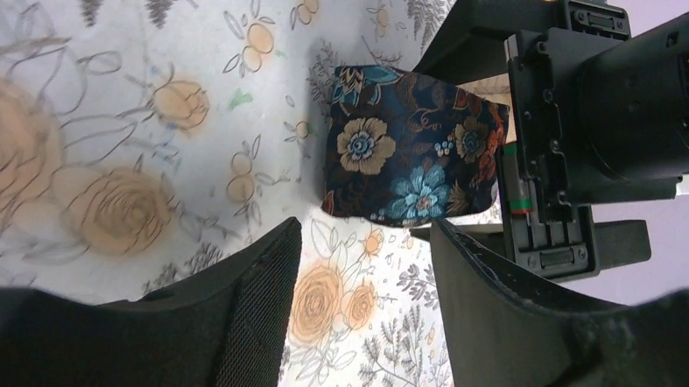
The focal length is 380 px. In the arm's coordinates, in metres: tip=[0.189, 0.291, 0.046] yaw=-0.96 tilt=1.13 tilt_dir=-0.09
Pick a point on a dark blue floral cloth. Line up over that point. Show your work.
Dark blue floral cloth: pixel (418, 133)
Going straight down, the gripper lands at: (291, 215)
Offset right in the image ≈ 0.024 m
Offset up in the image ≈ 0.037 m
Image right, in the arm's axes = (cos(yaw), sin(yaw)) = (cos(-0.96), sin(-0.96)) = (0.574, -0.819)
Image up, in the arm's axes = (-sin(yaw), cos(yaw)) = (0.819, 0.574)
Move = offset right × image right + offset up × image up = 0.024 × (0.574, -0.819) + 0.037 × (0.819, 0.574) = (0.044, 0.002) m
Target = tip + move = (0.189, 0.291) + (0.044, 0.002) = (0.233, 0.293) m
Distance to move = √(0.044² + 0.002²) = 0.044 m
Lined up before the move (within 0.02 m)? 0.044 ≥ 0.02, so no
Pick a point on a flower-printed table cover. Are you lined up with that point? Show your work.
Flower-printed table cover: pixel (165, 63)
Going straight down, the gripper lands at: (291, 215)
Offset right in the image ≈ -0.056 m
Offset up in the image ≈ 0.060 m
Image right, in the arm's axes = (cos(yaw), sin(yaw)) = (cos(-0.96), sin(-0.96)) = (0.574, -0.819)
Image up, in the arm's axes = (-sin(yaw), cos(yaw)) = (0.819, 0.574)
Move = offset right × image right + offset up × image up = -0.056 × (0.574, -0.819) + 0.060 × (0.819, 0.574) = (0.017, 0.080) m
Target = tip + move = (0.189, 0.291) + (0.017, 0.080) = (0.206, 0.371) m
Distance to move = √(0.017² + 0.080²) = 0.082 m
Lined up (within 0.02 m)? 0.082 ≥ 0.02, so no
